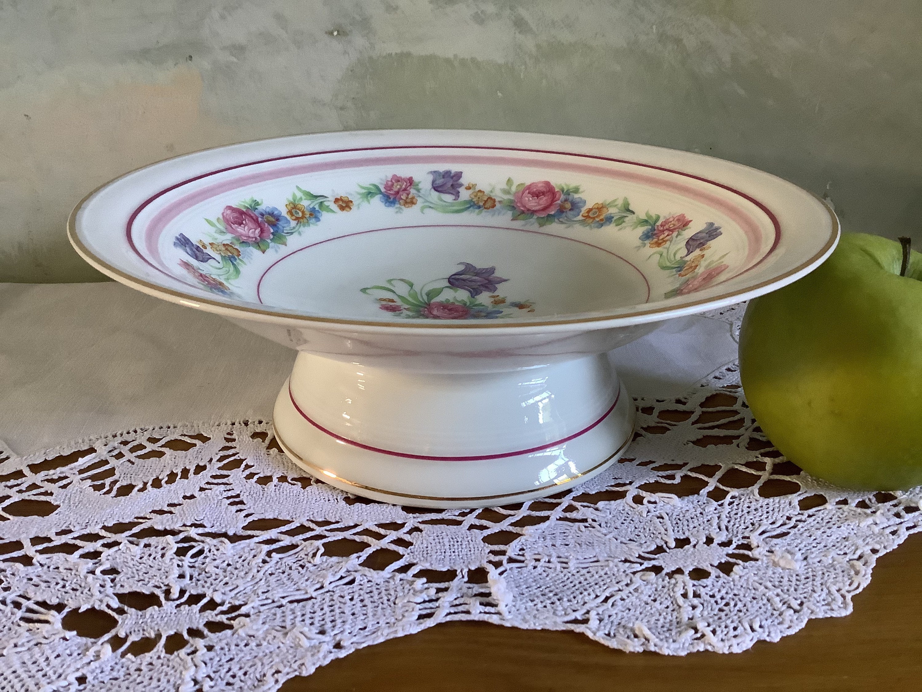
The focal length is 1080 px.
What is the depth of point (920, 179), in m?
0.516
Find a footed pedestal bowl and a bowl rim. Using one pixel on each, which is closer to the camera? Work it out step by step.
Footed pedestal bowl: at (450, 285), depth ~ 40.5 cm
Bowl rim: at (448, 327), depth ~ 28.4 cm
Depths: 28.4 < 40.5
Closer to the camera: bowl rim
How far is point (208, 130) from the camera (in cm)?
51.2
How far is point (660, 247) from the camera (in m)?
0.392
